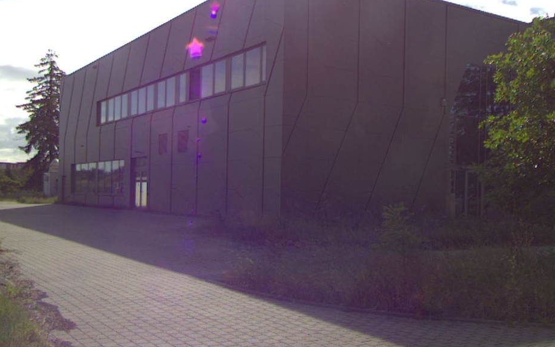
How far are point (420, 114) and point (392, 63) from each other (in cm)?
279

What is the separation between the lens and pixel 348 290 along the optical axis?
8415mm

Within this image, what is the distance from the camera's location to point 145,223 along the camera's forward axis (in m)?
18.5

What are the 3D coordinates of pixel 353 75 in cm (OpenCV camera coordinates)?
(309, -395, 2556)

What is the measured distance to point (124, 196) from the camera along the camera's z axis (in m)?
35.1

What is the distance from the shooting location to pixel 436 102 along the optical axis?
28.7 m

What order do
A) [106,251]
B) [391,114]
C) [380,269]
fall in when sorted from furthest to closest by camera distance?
[391,114], [106,251], [380,269]

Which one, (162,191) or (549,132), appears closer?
(549,132)

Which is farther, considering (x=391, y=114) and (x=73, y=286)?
(x=391, y=114)

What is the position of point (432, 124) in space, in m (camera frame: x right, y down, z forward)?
(7.02, -2.14, 28.63)

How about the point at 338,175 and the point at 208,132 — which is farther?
the point at 208,132

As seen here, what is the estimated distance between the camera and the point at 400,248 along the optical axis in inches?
351

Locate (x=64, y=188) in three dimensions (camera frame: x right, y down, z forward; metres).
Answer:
(-16.59, 1.06, 44.31)

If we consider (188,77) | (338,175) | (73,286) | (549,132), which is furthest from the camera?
(188,77)

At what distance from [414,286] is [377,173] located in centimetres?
1861

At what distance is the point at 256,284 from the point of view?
867 cm

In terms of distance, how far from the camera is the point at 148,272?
360 inches

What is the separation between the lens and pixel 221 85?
27.0 meters

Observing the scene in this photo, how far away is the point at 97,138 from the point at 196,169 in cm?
1426

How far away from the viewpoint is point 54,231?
15.4m

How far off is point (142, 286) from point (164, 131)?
2365cm

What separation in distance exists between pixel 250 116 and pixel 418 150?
27.0ft

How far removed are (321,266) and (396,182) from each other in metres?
18.8
